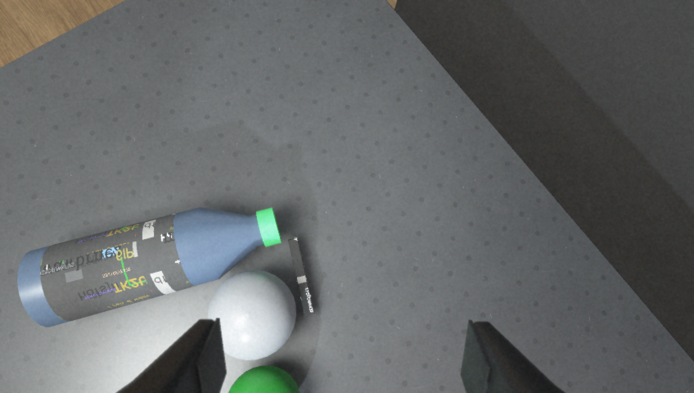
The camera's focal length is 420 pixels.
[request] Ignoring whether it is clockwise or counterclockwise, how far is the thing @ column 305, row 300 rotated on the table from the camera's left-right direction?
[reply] roughly 76 degrees
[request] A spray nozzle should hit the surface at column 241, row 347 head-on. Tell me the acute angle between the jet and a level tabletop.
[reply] roughly 48 degrees
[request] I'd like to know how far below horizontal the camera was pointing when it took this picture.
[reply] roughly 76 degrees
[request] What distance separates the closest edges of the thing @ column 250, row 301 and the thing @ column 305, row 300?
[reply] roughly 8 millimeters
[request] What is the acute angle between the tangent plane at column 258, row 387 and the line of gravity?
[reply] roughly 51 degrees
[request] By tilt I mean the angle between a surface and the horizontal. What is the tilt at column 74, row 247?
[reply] roughly 40 degrees
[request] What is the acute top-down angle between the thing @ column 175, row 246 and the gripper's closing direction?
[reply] roughly 17 degrees
